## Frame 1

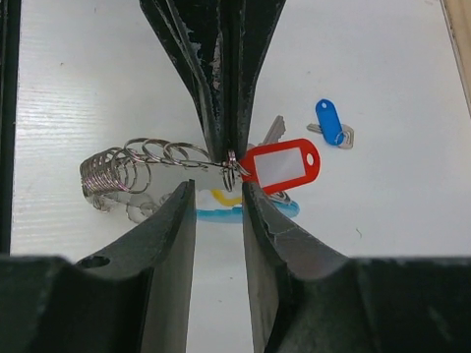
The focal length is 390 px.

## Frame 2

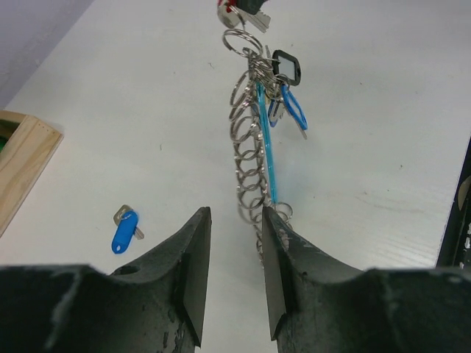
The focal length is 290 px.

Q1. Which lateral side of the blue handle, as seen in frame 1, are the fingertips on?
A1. left

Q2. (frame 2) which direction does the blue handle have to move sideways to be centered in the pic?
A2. right

